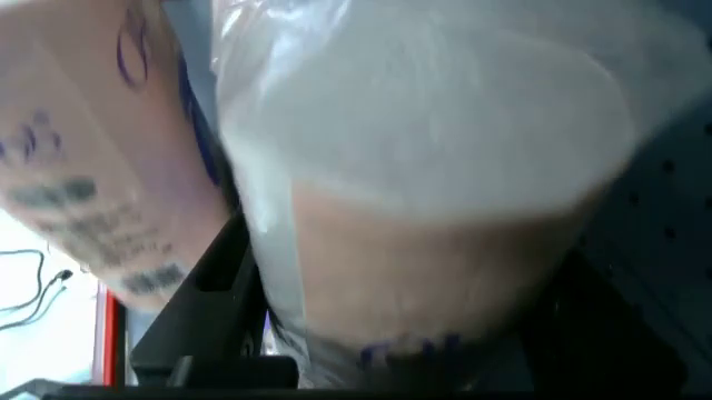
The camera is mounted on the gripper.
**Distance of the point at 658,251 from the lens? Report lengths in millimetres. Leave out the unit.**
177

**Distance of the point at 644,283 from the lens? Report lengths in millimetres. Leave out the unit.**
182

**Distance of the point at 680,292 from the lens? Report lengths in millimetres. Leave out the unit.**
170

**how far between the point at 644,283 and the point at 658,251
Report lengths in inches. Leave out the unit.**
0.7

